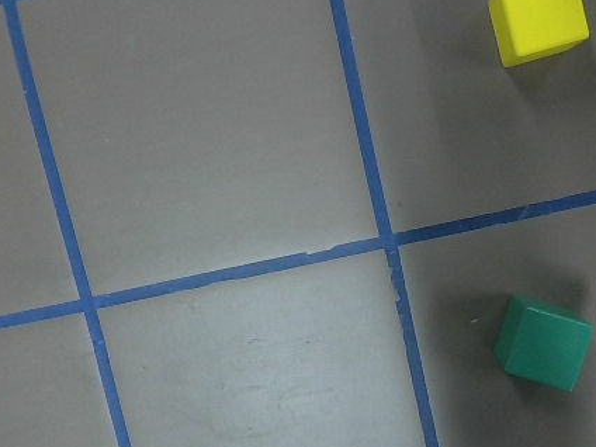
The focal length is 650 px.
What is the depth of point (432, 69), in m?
0.478
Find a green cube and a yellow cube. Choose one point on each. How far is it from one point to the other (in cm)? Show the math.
Green cube: at (544, 342), depth ≈ 45.4 cm
Yellow cube: at (541, 13), depth ≈ 42.5 cm
Gap in the image plane ≈ 22.0 cm
Depth gap = 45.4 − 42.5 = 2.9 cm
Distance = √(gap in the image plane² + depth gap²) = √(22.0² + 2.9²) = 22.2 cm
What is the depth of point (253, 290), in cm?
50.2
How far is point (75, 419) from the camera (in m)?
0.519
